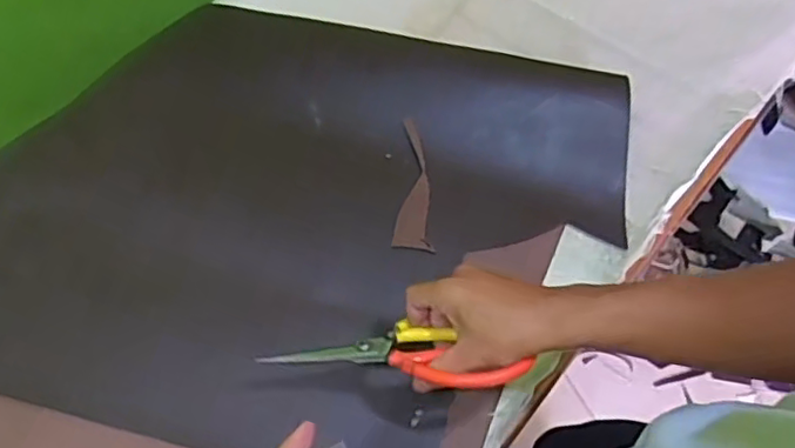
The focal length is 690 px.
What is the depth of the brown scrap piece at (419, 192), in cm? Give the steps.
Edge pixels: (412, 120), (399, 248)
Physical span ≈ 13.3 cm
Apparent span = √((412 - 399)² + (248 - 120)²) = 129 px
Depth = focal length · physical span / apparent span = 690 · 13.3 / 129 = 71.1 cm
